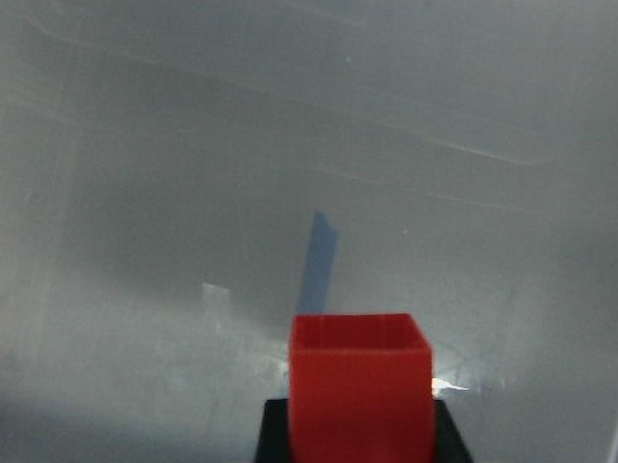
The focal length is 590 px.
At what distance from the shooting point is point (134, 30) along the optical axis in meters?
0.20

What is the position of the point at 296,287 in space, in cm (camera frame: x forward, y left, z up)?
(21.4, 0.4, -2.1)

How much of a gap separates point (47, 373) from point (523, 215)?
0.18m

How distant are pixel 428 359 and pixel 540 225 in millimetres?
109

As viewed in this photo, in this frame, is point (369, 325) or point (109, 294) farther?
point (109, 294)

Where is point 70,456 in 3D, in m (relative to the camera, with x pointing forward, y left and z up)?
(0.217, 0.087, -0.082)

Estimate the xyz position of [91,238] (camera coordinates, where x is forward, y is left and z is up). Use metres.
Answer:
(0.210, 0.077, -0.002)

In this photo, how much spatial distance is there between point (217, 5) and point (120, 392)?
143 mm

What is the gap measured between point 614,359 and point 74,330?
0.20 meters

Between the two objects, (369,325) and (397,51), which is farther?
(397,51)

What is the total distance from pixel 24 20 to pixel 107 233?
79mm

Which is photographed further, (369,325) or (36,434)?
(36,434)

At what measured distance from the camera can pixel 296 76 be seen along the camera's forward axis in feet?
0.68

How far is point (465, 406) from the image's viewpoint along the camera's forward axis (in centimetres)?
22.1

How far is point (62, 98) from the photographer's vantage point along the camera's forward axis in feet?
0.67

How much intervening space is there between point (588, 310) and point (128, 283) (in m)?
0.17

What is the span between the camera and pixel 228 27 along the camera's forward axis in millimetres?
205

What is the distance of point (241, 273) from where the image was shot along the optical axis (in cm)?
21.3

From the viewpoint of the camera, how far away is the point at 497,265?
216mm

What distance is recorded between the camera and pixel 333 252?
0.700ft

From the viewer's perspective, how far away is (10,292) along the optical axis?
21.1 centimetres
